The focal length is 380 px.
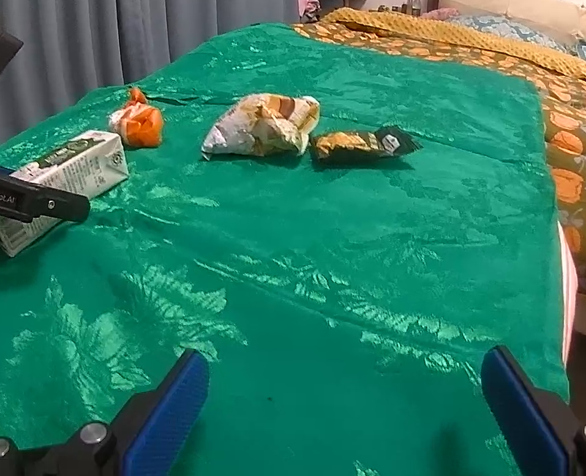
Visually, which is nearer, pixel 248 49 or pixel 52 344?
pixel 52 344

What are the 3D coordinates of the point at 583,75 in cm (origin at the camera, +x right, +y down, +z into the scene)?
(84.7, -51.4, 80.6)

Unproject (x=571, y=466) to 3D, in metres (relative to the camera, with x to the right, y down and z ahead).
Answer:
(0.056, 0.047, 0.051)

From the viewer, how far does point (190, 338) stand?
0.522ft

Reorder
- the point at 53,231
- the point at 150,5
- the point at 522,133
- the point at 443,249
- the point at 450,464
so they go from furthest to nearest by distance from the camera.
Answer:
the point at 150,5
the point at 522,133
the point at 53,231
the point at 443,249
the point at 450,464

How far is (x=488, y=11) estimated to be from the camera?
1660 mm

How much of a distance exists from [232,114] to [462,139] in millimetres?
221

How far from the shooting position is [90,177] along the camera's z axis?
0.25m

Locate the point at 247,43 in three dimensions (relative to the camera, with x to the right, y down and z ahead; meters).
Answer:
(-0.106, -0.403, 0.709)

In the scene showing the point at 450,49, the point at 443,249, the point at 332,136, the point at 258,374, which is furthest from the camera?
the point at 450,49

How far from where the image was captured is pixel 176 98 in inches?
18.34

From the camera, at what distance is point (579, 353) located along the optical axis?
609mm

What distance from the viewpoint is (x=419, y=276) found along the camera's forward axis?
7.29 inches

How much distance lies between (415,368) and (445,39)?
1.15 meters

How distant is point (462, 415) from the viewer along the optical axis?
11.7 cm

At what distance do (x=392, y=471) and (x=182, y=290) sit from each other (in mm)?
127

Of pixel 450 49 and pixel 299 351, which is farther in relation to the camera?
pixel 450 49

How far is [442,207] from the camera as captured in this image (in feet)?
0.79

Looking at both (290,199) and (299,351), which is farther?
(290,199)

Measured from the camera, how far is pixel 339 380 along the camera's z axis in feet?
0.46

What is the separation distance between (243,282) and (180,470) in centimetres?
9.7

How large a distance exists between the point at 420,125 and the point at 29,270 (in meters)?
0.38

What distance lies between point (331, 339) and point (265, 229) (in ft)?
0.30
